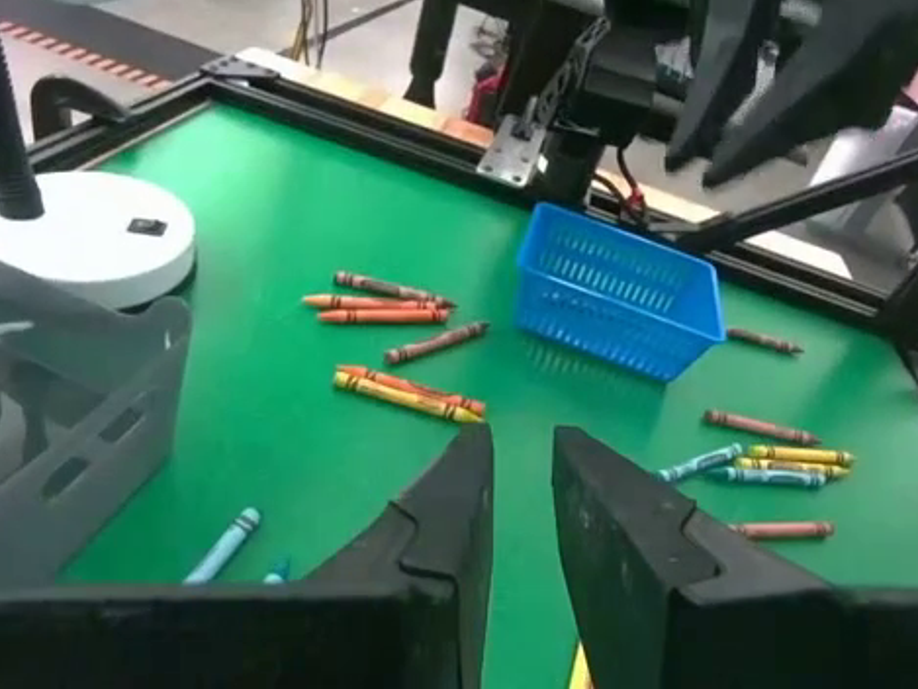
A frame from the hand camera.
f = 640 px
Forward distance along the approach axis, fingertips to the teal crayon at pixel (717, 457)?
Estimated 10.5 in.
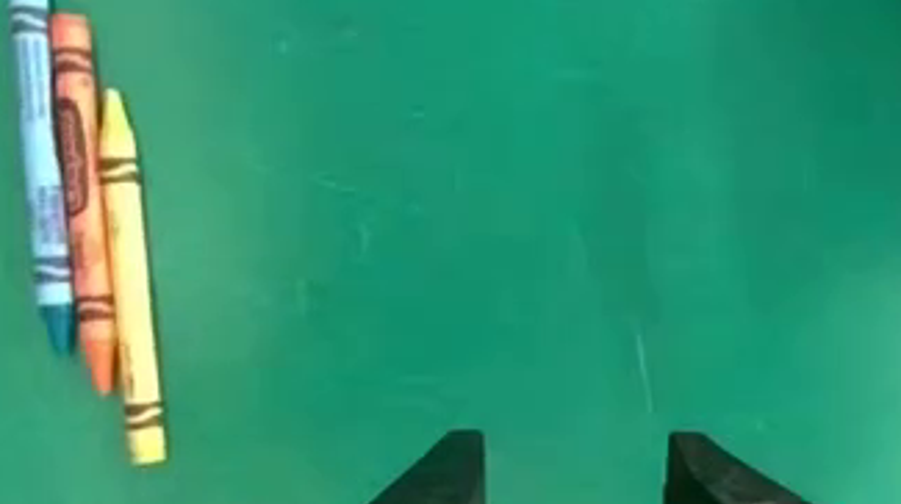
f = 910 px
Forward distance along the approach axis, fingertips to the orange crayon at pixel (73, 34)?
Estimated 5.3 in.
